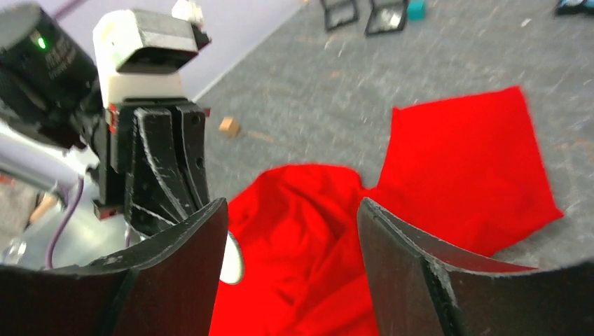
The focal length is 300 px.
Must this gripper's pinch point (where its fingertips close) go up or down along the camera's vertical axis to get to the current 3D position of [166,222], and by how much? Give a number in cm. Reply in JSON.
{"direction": "down", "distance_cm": 2.3}

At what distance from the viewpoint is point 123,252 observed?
0.273 ft

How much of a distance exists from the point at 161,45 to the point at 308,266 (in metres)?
0.29

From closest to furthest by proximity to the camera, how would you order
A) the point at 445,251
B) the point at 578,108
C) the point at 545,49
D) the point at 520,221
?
the point at 445,251, the point at 520,221, the point at 578,108, the point at 545,49

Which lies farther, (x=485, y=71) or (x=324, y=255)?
(x=485, y=71)

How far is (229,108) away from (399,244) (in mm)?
597

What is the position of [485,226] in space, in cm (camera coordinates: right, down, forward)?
(17.8, 5.4, 28.3)

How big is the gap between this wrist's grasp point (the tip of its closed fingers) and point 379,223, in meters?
0.05

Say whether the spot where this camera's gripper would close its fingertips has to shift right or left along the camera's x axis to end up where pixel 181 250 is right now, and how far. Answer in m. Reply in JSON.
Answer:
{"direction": "left", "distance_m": 0.031}

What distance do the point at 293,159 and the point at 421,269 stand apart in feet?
1.38

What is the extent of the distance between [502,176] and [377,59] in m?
0.29

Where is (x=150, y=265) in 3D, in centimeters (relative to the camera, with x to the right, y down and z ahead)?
(-3.4, 2.3, 7.0)

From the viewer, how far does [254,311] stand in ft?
1.23

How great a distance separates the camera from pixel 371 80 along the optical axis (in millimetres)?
508

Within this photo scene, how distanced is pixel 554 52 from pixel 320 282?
1.388ft

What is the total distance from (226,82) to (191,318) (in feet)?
2.18

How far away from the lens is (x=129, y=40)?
0.18 meters

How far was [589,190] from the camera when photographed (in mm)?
301

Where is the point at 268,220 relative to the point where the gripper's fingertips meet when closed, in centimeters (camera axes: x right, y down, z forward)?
(-3.6, 5.5, 27.9)

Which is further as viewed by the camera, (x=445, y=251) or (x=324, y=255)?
(x=324, y=255)

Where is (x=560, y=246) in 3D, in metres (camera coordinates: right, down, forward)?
(0.254, 0.074, 0.288)

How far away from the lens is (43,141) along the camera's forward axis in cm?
27.1

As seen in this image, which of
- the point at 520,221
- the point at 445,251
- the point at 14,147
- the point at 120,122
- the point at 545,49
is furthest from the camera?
the point at 14,147

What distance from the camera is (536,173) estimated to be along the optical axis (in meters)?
0.32

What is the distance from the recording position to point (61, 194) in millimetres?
722

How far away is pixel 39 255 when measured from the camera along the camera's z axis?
65.3 cm

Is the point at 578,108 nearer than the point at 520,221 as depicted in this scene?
No
